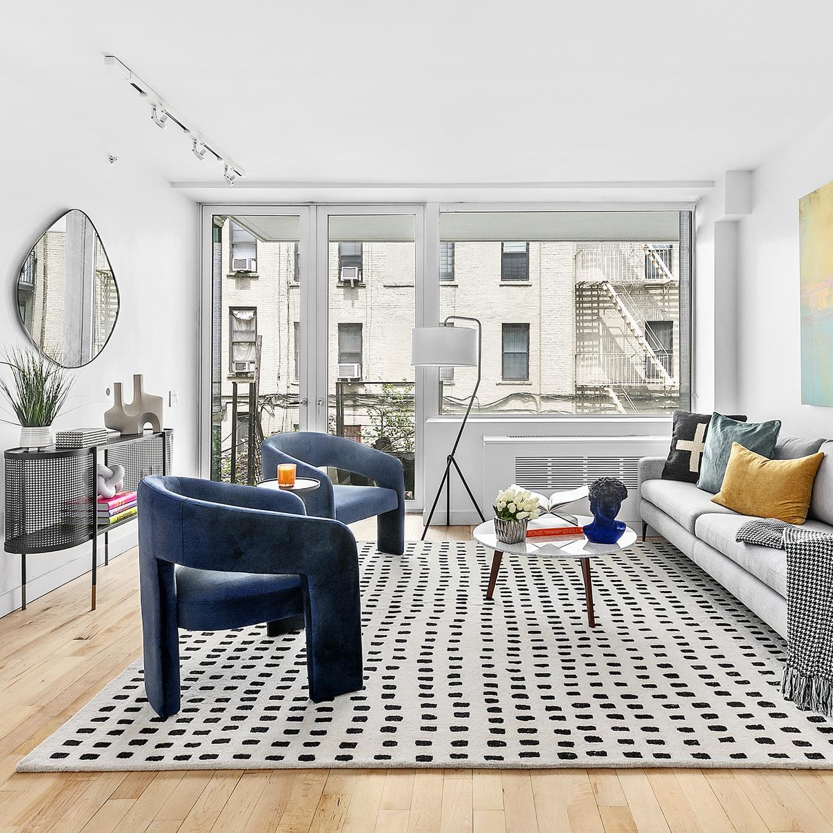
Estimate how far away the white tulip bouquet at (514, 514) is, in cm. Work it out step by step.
Opposite edges: (516, 485), (516, 543)
True span ~ 26.8 cm
Apparent span = 543 - 485 = 58 px
Focal length ~ 740 px
Distance = focal length * true span / apparent span = 740 * 26.8 / 58 = 341.9 cm
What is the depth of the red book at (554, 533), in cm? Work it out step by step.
Opposite edges: (526, 533), (583, 530)
True span ~ 27.5 cm
Apparent span = sqrt((583 - 526)**2 + (533 - 530)**2) = 57 px
Distance = focal length * true span / apparent span = 740 * 27.5 / 57 = 357.0 cm
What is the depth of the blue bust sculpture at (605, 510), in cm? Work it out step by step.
Opposite edges: (607, 477), (604, 543)
True span ~ 30.1 cm
Apparent span = sqrt((607 - 604)**2 + (543 - 477)**2) = 66 px
Distance = focal length * true span / apparent span = 740 * 30.1 / 66 = 337.5 cm
